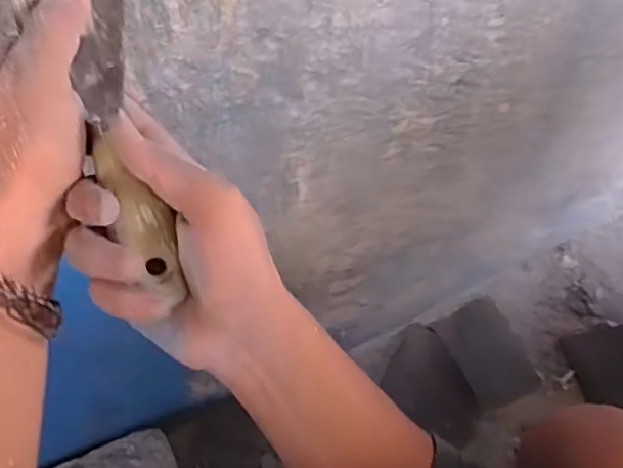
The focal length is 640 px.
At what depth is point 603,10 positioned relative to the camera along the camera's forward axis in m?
0.595

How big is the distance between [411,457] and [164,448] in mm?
446

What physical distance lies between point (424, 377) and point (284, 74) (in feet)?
1.604

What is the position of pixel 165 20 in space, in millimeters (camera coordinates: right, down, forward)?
(-89, -130, 394)

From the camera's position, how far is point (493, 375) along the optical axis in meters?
0.843

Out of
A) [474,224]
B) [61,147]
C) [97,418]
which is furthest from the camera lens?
[474,224]

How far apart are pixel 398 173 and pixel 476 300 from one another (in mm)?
352

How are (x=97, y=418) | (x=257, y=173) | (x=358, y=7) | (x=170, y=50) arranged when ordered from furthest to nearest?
(x=97, y=418)
(x=257, y=173)
(x=358, y=7)
(x=170, y=50)

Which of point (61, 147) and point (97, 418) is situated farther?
point (97, 418)

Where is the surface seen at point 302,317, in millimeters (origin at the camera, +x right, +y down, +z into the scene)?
(-4, 40, 306)

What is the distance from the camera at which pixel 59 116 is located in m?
0.279

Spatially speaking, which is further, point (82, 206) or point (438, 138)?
point (438, 138)

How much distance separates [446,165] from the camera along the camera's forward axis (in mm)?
658

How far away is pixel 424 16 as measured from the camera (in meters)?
0.496

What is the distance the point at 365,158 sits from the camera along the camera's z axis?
0.580 metres

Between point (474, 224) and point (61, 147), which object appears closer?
point (61, 147)

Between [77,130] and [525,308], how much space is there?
761 millimetres

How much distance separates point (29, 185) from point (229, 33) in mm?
195

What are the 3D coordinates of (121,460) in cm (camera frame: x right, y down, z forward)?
(-20.3, 24.1, 68.7)

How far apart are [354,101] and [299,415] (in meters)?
0.293

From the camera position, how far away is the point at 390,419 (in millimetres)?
334

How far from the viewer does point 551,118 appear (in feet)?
2.225

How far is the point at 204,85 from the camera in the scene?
1.446 feet
